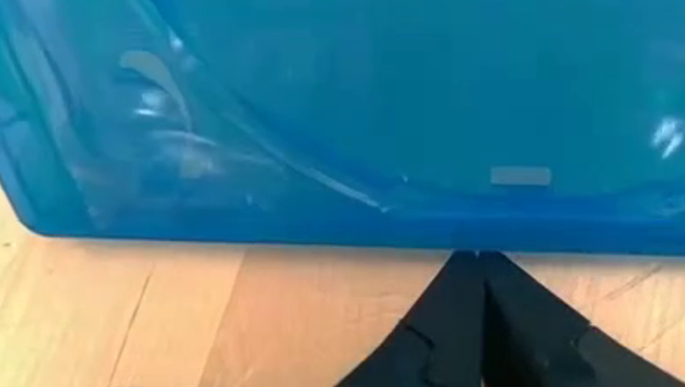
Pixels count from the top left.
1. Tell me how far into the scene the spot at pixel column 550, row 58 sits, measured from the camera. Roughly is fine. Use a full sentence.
Measured from the camera, the spot at pixel column 550, row 58 is 12 cm away.
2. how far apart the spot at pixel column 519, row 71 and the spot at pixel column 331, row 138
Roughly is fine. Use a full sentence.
distance from the spot at pixel column 519, row 71 to the spot at pixel column 331, row 138 is roughly 4 cm
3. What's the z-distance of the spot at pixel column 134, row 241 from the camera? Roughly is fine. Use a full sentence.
From the viewpoint of this photo, the spot at pixel column 134, row 241 is 13 cm away.
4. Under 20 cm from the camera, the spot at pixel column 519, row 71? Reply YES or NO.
YES
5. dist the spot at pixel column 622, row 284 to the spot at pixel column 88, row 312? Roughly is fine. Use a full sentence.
In the real scene, the spot at pixel column 622, row 284 and the spot at pixel column 88, row 312 are separated by 11 cm, point to point.
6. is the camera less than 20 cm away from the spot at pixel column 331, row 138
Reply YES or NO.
YES
